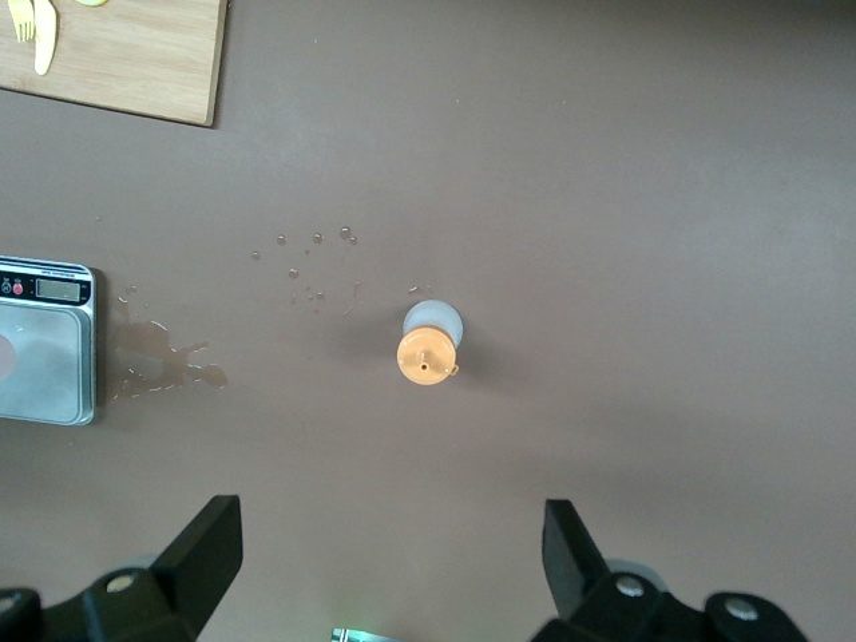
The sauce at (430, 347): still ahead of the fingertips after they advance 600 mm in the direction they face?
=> no
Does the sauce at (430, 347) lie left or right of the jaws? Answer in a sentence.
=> From the hand's current position, the sauce at (430, 347) is to the right.
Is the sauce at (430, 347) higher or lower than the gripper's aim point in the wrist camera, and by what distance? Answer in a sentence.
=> For the arm to point straight at the sauce at (430, 347), its up/down shift in the gripper's own frame is 5 mm up.
